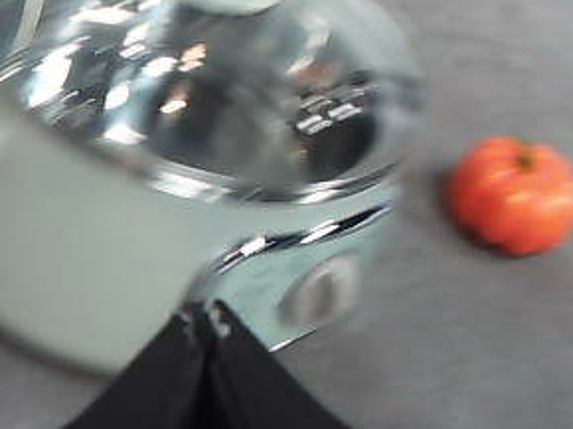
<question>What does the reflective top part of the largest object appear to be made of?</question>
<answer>Clear glass or shiny metal</answer>
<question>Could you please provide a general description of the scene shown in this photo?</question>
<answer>A pale green appliance or vessel with a shiny, reflective top and a knob on its front stands on a grey surface. To its right lies a small, round, orange-red object resembling a pumpkin or tomato. Dark gripper fingers are visible at the bottom edge, and the image is somewhat blurred.</answer>
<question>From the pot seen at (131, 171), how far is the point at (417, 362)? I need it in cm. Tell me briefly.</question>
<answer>The pot seen at (131, 171) and the point at (417, 362) are 24.1 cm apart.</answer>
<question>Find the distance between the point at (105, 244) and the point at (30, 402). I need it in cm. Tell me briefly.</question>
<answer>The point at (105, 244) and the point at (30, 402) sit about 10.1 cm from each other.</answer>
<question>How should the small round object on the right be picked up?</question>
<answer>Grip it gently around its sides.</answer>
